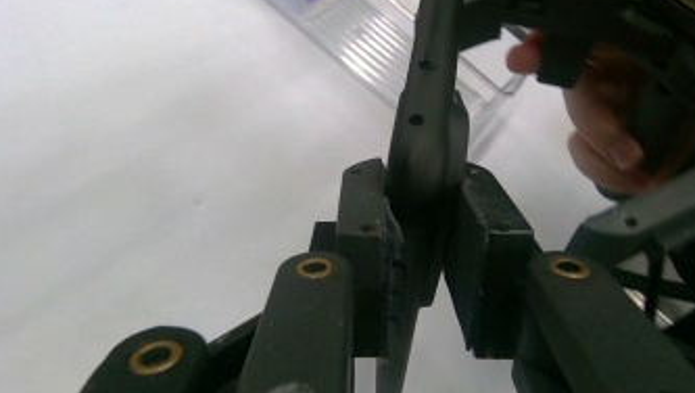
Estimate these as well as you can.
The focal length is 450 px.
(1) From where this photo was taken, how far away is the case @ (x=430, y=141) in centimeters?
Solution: 9.0 centimetres
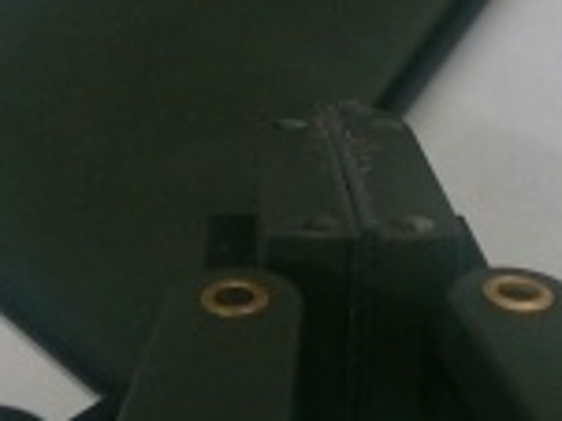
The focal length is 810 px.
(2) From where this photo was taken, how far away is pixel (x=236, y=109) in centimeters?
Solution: 11.5 centimetres
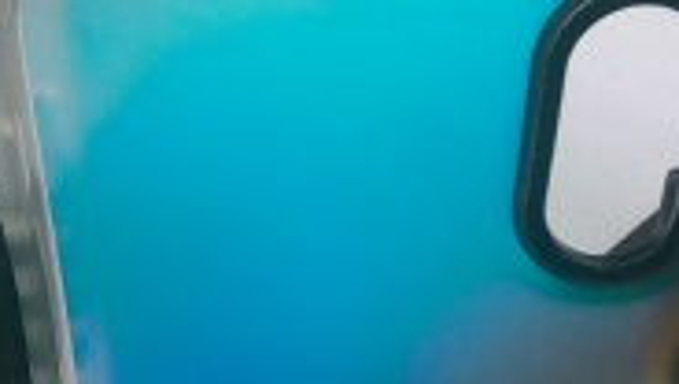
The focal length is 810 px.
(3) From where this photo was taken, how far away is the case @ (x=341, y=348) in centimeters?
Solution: 8.6 centimetres
